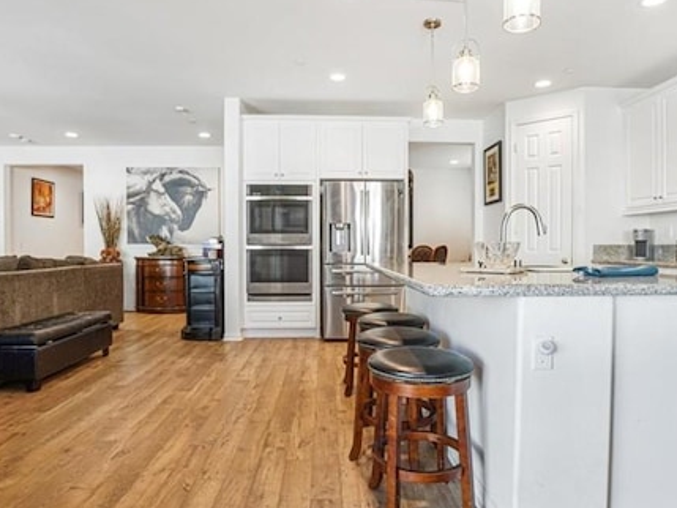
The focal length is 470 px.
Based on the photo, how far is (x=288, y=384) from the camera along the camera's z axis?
346cm

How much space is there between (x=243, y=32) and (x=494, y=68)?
212 centimetres

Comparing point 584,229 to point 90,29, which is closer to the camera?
point 90,29

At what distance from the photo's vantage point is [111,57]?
374 cm

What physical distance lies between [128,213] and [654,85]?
22.6 feet

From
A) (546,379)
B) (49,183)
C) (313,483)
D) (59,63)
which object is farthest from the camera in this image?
(49,183)

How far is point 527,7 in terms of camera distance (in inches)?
62.9

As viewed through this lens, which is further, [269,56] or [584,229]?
[584,229]

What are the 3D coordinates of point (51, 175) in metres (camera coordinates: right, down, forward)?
(-4.92, -1.35, 8.07)

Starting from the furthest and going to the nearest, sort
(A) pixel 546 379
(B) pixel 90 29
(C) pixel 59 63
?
(C) pixel 59 63 > (B) pixel 90 29 > (A) pixel 546 379

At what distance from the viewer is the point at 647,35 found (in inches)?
128

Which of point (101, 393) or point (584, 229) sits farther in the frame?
point (584, 229)

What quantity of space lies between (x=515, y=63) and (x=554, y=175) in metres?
1.30

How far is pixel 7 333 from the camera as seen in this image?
10.9ft

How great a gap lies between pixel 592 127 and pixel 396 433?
397cm

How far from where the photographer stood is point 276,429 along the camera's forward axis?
263cm

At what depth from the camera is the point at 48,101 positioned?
4952mm

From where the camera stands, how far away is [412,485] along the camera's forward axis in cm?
207

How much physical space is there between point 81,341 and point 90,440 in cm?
159

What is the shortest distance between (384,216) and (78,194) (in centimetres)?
662

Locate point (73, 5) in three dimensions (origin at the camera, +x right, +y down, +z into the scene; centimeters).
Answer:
(-164, -154, 288)

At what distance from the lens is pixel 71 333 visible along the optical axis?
3.73 metres

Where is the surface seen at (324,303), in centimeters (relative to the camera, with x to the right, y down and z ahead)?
(-14, 52, 497)
